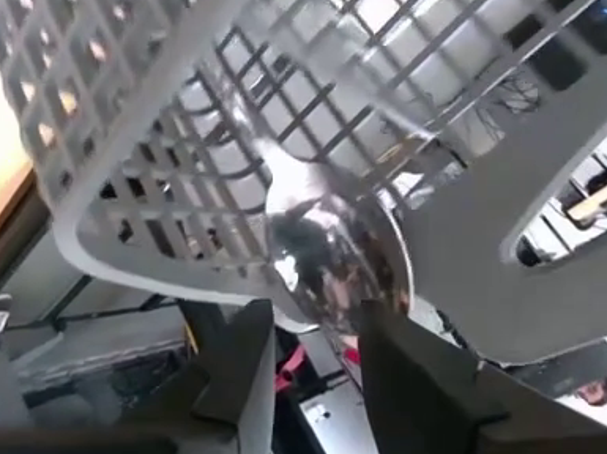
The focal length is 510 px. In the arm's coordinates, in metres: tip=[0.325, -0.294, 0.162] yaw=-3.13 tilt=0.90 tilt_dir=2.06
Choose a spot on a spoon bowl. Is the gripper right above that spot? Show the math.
Spoon bowl: at (338, 257)
Spot straight below the gripper: above the image
Gap right in the image ≈ 0.020 m
Gap up in the image ≈ -0.016 m
Image right, in the arm's axes = (cos(yaw), sin(yaw)) = (cos(-3.13), sin(-3.13)) = (-1.000, -0.012)
Image up, in the arm's axes = (-sin(yaw), cos(yaw)) = (0.012, -1.000)
Move = gap right × image right + gap up × image up = 0.020 × (-1.000, -0.012) + (-0.016) × (0.012, -1.000) = (-0.020, 0.016) m
New position = tip + move = (0.325, -0.294) + (-0.020, 0.016) = (0.305, -0.278) m
Length of the move = √((-0.020)² + 0.016²) = 0.026 m
Lined up (within 0.02 m)? 0.026 ≥ 0.02, so no
